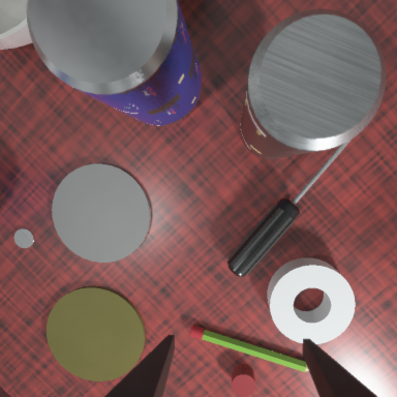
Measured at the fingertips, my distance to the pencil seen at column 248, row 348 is 127 millimetres.
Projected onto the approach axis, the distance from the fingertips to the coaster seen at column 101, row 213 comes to 109 millimetres.
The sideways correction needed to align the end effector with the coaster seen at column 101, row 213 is 119 millimetres to the left.
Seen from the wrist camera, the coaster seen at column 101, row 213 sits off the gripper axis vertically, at 52 millimetres up.
